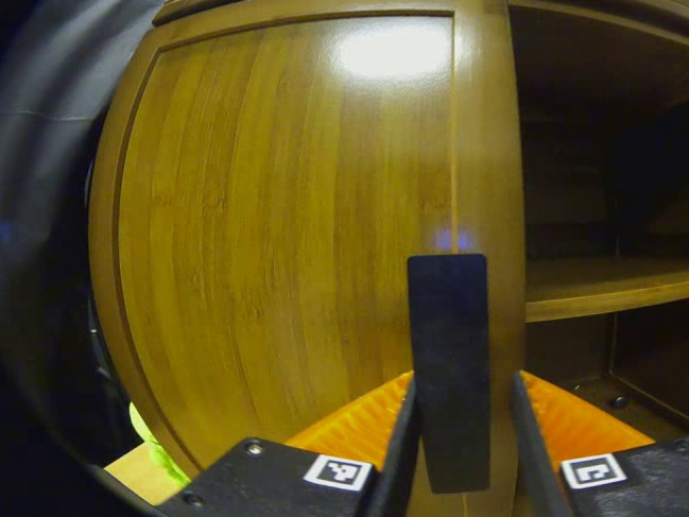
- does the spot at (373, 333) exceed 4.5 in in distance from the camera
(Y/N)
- Y
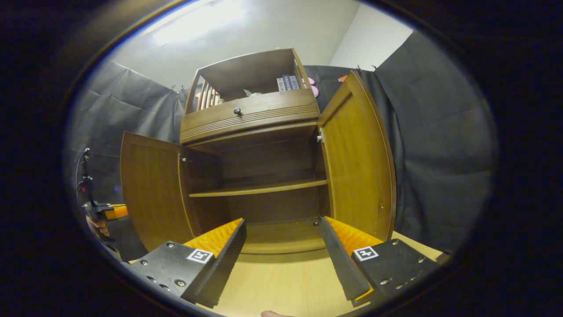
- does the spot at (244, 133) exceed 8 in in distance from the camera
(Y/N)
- Y
